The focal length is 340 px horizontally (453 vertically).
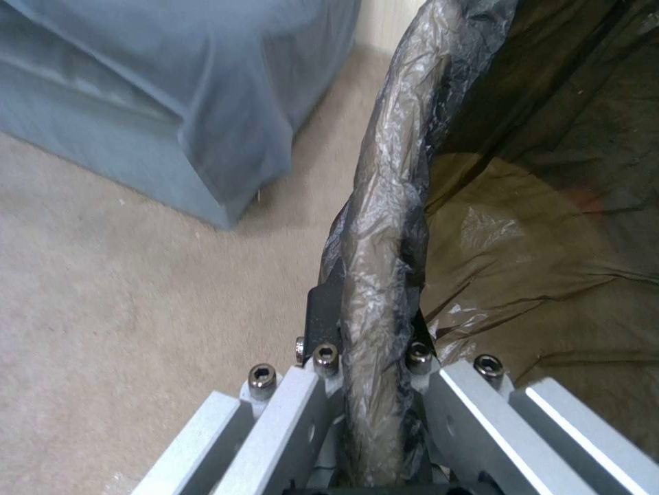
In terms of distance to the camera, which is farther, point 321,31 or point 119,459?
point 321,31

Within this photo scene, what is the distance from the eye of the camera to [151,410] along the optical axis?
0.46 metres

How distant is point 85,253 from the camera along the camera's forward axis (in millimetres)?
584

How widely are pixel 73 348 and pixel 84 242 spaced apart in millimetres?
170

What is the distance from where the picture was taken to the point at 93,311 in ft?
1.73

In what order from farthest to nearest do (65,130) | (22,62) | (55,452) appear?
(65,130)
(22,62)
(55,452)

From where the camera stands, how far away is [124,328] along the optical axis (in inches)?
20.37

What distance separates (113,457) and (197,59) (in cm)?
39.3

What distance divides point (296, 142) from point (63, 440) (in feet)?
1.96

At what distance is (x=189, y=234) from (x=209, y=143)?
0.21m

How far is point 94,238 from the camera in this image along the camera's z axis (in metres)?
0.60

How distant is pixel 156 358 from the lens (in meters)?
0.50

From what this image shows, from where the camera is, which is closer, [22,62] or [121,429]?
[121,429]

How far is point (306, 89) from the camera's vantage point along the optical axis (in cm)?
64.7

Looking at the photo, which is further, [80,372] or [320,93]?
[320,93]

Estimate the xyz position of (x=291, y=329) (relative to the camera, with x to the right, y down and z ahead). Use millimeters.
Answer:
(-58, 93, 538)

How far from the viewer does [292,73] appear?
565 millimetres

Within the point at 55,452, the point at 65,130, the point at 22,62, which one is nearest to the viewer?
the point at 55,452

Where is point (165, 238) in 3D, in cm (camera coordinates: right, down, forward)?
(-29.9, -1.8, 61.7)

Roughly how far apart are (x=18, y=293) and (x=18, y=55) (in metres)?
0.28

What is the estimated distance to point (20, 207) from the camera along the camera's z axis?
24.38 inches

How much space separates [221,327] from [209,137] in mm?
220

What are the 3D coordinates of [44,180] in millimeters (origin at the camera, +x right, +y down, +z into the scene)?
(-563, -107, 664)
